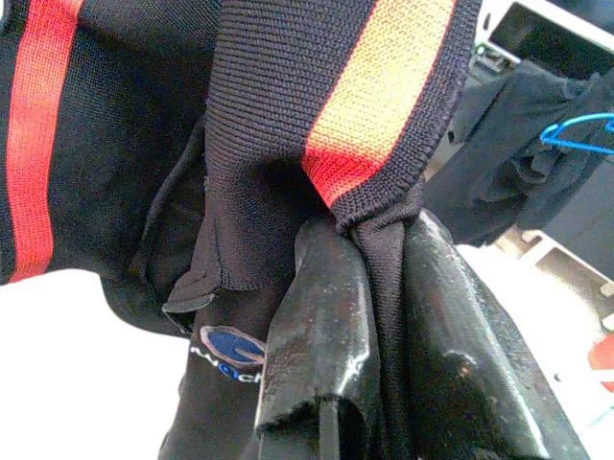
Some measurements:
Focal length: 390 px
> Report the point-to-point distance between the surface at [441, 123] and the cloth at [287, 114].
29 millimeters
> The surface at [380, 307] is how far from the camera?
65 millimeters
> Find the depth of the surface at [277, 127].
69 millimeters
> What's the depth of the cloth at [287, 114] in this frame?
68 millimeters
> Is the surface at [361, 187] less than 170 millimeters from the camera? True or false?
true
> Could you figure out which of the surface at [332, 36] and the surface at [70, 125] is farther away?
the surface at [70, 125]
